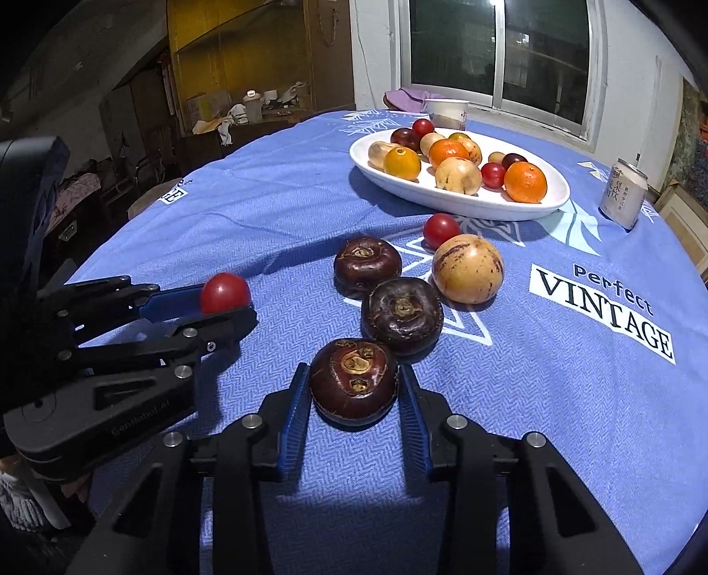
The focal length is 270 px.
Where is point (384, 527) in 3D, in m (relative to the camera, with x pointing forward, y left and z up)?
(0.079, -0.011, -0.088)

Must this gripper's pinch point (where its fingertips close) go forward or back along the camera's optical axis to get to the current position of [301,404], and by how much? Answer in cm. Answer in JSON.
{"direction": "back", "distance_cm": 3.4}

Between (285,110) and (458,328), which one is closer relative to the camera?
(458,328)

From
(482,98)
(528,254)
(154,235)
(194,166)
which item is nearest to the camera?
(528,254)

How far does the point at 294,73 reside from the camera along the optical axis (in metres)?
1.15

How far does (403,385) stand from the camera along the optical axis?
0.11 metres

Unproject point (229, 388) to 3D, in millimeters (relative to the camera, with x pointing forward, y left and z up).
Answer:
(126, 65, -45)

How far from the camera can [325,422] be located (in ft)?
0.37

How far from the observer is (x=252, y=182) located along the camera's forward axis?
304mm

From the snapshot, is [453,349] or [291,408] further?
[453,349]

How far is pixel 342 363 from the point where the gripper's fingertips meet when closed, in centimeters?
2.2

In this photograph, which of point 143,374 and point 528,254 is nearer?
point 143,374

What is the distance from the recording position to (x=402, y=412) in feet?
0.37

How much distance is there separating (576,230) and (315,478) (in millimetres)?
311

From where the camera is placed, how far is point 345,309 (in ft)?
0.52

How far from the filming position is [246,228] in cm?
22.7

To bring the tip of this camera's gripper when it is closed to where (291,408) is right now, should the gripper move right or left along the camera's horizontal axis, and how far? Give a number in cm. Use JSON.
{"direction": "left", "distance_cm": 2.2}

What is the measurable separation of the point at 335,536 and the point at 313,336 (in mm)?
102

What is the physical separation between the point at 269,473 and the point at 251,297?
0.418 feet

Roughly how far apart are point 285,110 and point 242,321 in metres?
1.45

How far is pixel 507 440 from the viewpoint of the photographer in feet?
0.23

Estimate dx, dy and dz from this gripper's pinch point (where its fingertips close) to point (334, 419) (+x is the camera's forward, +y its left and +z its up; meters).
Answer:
(-0.023, 0.010, -0.012)

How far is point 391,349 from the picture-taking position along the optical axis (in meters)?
0.13

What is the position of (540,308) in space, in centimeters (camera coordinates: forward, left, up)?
(14.9, -12.1, -0.4)

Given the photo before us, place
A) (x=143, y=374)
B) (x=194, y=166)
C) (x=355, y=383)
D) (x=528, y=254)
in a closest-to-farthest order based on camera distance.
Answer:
(x=143, y=374) < (x=355, y=383) < (x=528, y=254) < (x=194, y=166)

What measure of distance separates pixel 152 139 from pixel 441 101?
2028mm

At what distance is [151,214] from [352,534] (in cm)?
40.5
